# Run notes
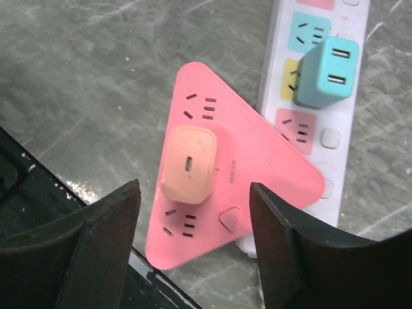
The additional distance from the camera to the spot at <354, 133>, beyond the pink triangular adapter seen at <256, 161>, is 7.2 centimetres.
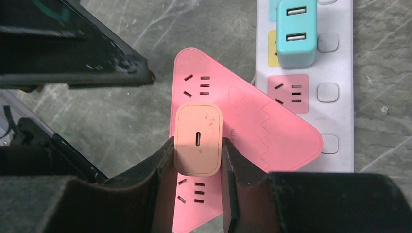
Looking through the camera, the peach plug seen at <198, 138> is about 13.2 centimetres away.
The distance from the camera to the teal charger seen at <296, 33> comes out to 13.9 centimetres.
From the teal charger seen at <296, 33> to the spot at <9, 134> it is 47.9 centimetres.
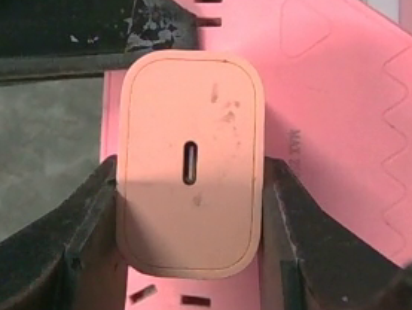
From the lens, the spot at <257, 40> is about 15.9 centimetres away.
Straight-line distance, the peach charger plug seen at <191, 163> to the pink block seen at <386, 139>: 5.0 centimetres.
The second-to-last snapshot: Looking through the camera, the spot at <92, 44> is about 11.4 centimetres away.
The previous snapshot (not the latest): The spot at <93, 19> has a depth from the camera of 11.3 centimetres.
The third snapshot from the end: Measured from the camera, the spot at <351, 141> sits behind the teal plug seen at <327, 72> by 8.0 centimetres.
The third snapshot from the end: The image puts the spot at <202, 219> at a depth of 19.1 centimetres.
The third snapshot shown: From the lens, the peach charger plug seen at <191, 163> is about 12.7 centimetres away.
